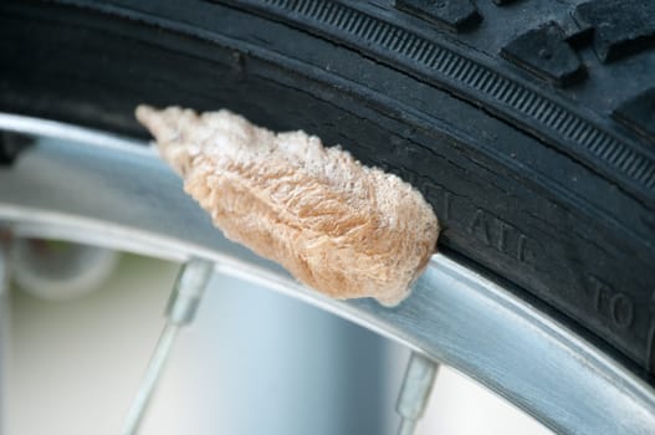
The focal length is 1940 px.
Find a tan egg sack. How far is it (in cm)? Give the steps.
Location: (301, 203)
Edges: (137, 116), (425, 265)
Span in pixels = √((425 - 137)² + (265 - 116)²) = 324 px
Physical span ≈ 4.3 cm
Depth = focal length × physical span / span in pixels = 1940 × 4.3 / 324 = 25.7 cm
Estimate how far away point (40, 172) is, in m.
0.286
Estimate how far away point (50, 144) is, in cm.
28.4
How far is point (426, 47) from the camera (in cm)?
25.0
